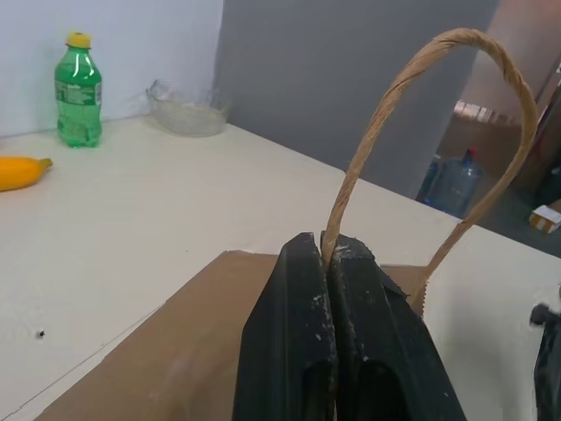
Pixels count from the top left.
Prompt: Which is the more faraway one, the spot at [158, 304] or the spot at [171, 410]?
Response: the spot at [158, 304]

Prompt: Depth of the spot at [499, 396] from the viewer?
Response: 31.4 centimetres

Prompt: is the spot at [179, 84] more distant from the lens than the spot at [60, 73]
Answer yes or no.
Response: yes

Prompt: How far does the spot at [3, 125] lie from the point of view of this shot?
Response: 55.8 centimetres

Prompt: Has the spot at [72, 58] got more than 25 centimetres of space between it and the camera? Answer yes or no.
Response: yes

